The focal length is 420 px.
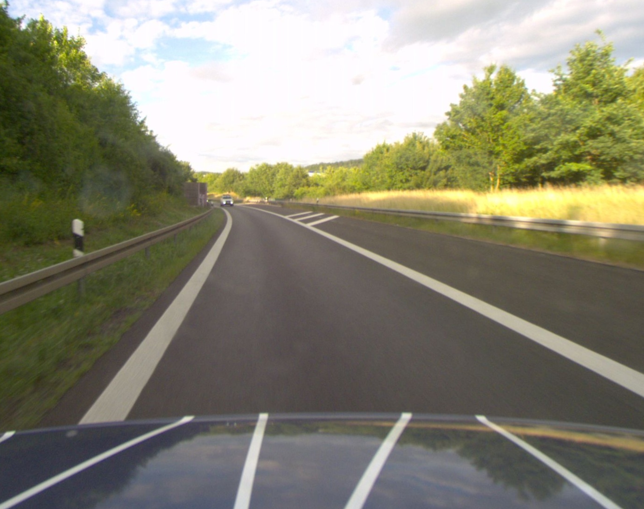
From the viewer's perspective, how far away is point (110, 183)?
17822 mm

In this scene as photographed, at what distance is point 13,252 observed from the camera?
841 centimetres

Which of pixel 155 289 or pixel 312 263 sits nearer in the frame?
pixel 155 289

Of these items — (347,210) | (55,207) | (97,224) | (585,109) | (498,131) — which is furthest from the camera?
(347,210)

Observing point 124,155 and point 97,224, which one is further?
point 124,155

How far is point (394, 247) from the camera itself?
13.0 meters

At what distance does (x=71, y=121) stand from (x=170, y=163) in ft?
47.7

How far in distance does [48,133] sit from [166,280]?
7777 mm

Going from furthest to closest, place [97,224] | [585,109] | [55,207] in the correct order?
[585,109], [97,224], [55,207]

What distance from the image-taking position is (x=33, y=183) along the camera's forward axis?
1203 centimetres

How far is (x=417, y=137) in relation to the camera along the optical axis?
47.2 metres

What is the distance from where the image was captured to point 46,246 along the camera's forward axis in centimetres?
997

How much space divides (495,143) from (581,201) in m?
9.50

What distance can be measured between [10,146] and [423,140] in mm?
44933

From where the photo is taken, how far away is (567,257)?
1009cm

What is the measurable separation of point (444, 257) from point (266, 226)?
12.9m

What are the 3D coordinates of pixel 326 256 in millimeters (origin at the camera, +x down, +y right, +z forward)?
(12, 41, 11401)

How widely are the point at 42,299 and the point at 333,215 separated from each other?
25868mm

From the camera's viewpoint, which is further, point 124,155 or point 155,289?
point 124,155

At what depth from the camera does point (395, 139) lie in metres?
53.0

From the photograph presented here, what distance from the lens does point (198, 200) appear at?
2094 inches

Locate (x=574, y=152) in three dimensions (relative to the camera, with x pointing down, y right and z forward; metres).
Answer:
(-5.04, 11.91, 21.87)

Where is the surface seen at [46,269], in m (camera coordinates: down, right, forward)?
(0.34, -5.83, 8.28)
